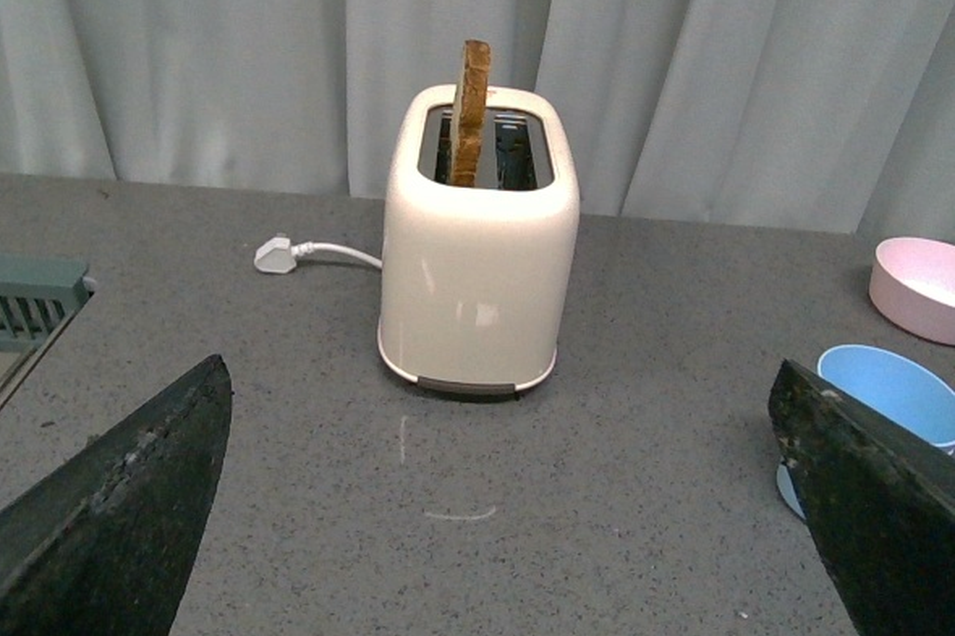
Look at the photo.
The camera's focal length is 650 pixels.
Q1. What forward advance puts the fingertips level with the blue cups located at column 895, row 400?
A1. 22.7 cm.

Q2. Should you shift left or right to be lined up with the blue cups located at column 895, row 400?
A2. Right.

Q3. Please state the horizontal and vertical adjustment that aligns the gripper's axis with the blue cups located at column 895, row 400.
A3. 28.1 cm right / 21.1 cm down.

